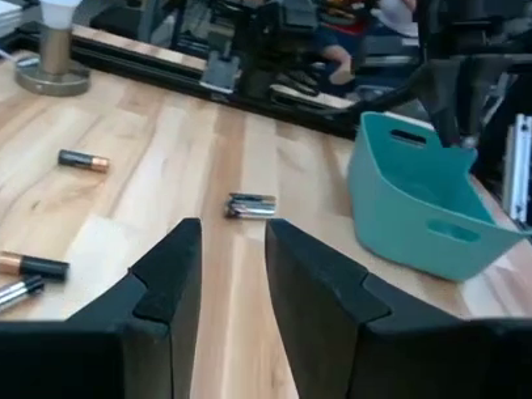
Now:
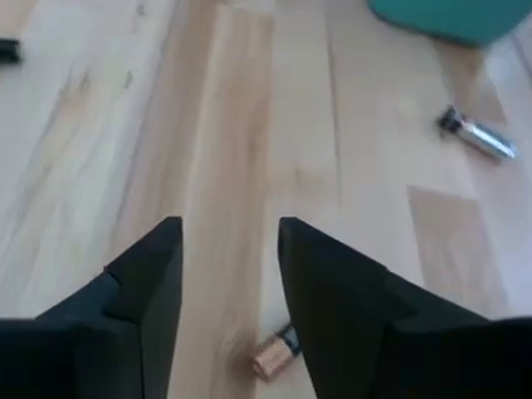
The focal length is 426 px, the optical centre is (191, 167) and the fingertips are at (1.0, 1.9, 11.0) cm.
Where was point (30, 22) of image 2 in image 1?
[76, 244]
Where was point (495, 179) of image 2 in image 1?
out of view
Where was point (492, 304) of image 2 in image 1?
out of view
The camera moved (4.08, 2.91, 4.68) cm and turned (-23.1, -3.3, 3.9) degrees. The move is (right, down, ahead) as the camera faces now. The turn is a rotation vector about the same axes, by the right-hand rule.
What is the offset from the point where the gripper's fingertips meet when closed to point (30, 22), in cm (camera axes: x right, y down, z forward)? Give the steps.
Match in image 1: (76, 244)
Lens distortion: small
Without the rotation = (76, 244) rotated by (23.1, 3.3, -3.9) degrees = (101, 77)
Parallax in x = 101 - 30 = 71 px
Pixels from centre = 101 - 191 = -90 px
Depth = (focal length * move right - pixels from centre * move ahead) / parallax = (426 * 4.08 - (-90) * 4.68) / 71 = (1738.08 - (-421.2)) / 71 = 2159.28 / 71 = 30.4 cm
Right of the camera: about -11.6 cm
Down from the camera: about -10.5 cm
From the fingertips = (right, down, depth) - fingertips = (-11.6, -10.5, 30.4) - (1.0, 1.9, 11.0) = (-12.6, -12.4, 19.4) cm
Would the fingertips close on that exact spot? no
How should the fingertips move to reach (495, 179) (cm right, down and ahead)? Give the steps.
Match in image 1: out of view, so can't triangulate
Depth by eye: about 28.0 cm
Right of the camera: about 20.3 cm
Down from the camera: about 0.8 cm
From the fingertips = (right, down, depth) - fingertips = (20.3, 0.8, 28.0) - (1.0, 1.9, 11.0) = (19.3, -1.1, 17.0) cm
Would the fingertips close on that exact spot? no
